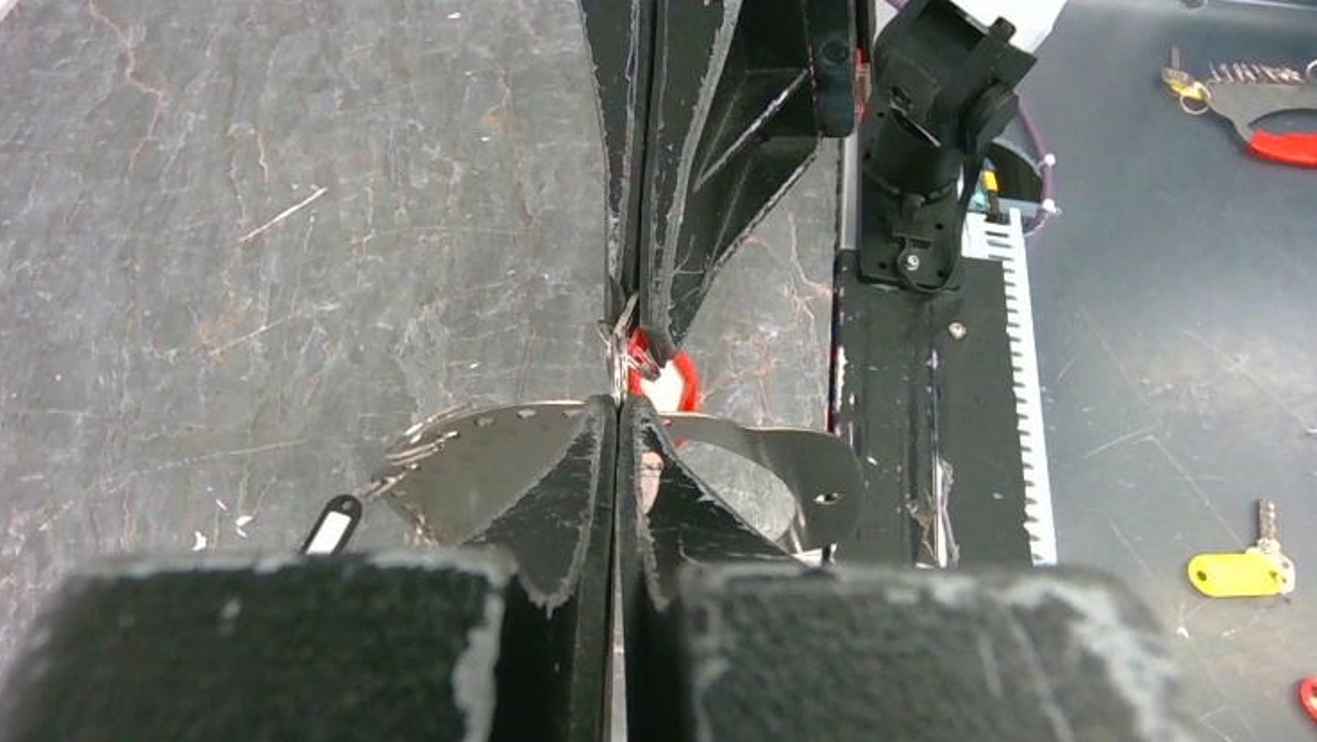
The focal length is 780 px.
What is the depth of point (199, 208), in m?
0.551
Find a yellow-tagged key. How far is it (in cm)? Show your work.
Location: (1239, 573)
Endpoints: (1189, 573), (1282, 573)
Apparent size = 1282 - 1189 = 93 px
True size ≈ 5.0 cm
Depth = focal length · true size / apparent size = 780 · 5.0 / 93 = 41.9 cm
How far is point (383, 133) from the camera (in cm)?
58.8
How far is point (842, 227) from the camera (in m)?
0.551
